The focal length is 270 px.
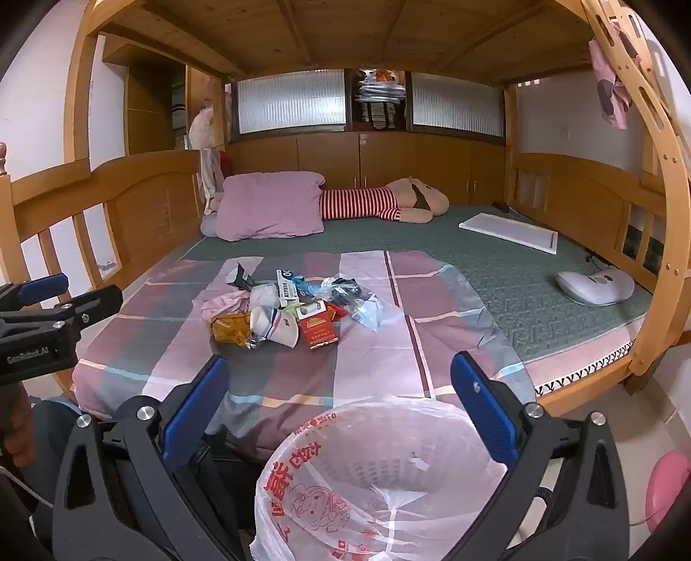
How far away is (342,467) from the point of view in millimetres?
319

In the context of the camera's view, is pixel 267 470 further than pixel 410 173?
No

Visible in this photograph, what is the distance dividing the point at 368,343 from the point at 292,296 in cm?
19.6

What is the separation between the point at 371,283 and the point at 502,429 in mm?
650

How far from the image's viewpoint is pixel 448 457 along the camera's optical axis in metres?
0.293

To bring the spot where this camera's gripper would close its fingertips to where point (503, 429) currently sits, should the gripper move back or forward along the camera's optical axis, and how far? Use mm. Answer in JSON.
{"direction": "back", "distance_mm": 68}

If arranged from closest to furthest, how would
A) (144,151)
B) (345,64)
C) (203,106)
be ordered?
(345,64), (203,106), (144,151)

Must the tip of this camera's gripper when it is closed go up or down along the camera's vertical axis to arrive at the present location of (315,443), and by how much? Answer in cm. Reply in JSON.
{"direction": "down", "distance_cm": 17.8}

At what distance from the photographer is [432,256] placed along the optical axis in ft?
2.640

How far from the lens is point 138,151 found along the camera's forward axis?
5.914 feet

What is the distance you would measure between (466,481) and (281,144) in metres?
1.746

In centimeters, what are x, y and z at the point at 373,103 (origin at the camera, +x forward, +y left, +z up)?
(151.1, -20.2, 119.8)

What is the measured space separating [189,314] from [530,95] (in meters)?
2.125

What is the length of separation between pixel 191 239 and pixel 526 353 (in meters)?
1.354

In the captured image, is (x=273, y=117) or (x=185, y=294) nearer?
(x=185, y=294)

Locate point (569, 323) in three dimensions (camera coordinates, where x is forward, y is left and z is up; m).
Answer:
(0.479, -0.565, -0.110)

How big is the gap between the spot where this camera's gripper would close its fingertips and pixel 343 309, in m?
0.428

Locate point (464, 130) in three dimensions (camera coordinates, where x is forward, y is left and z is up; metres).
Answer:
(1.461, -0.821, 1.009)

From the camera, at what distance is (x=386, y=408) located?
31.5 centimetres

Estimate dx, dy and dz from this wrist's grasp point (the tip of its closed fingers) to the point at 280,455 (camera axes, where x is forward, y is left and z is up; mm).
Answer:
(133, 77, -174)

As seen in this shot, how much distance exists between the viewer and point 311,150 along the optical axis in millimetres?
1501

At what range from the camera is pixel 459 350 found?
18.02 inches

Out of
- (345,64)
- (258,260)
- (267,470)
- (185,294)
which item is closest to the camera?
(267,470)

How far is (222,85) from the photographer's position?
3.983ft

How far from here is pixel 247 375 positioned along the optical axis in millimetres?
427

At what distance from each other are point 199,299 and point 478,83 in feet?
6.721

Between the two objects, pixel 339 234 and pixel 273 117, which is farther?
pixel 273 117
